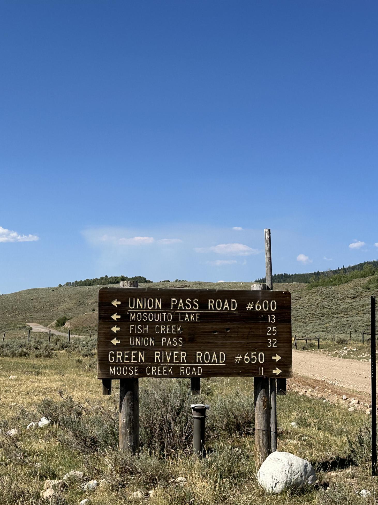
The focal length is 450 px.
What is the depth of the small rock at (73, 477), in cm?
532.4
